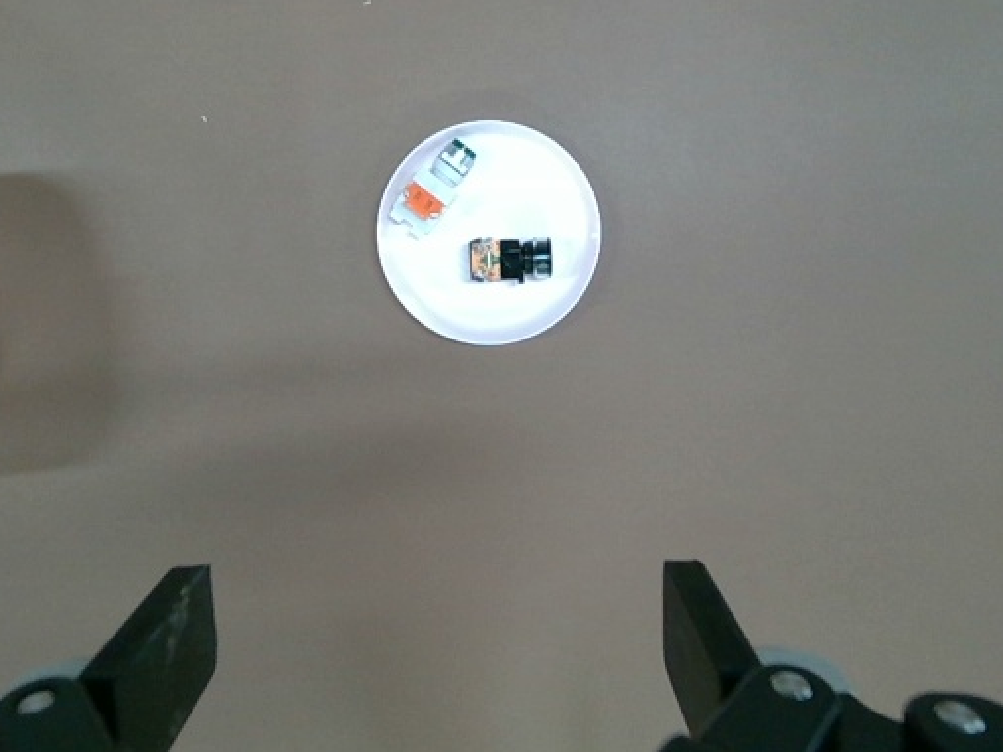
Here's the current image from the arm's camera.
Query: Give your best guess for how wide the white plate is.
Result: ~182 millimetres.
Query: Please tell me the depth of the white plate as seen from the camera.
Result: ~637 millimetres.
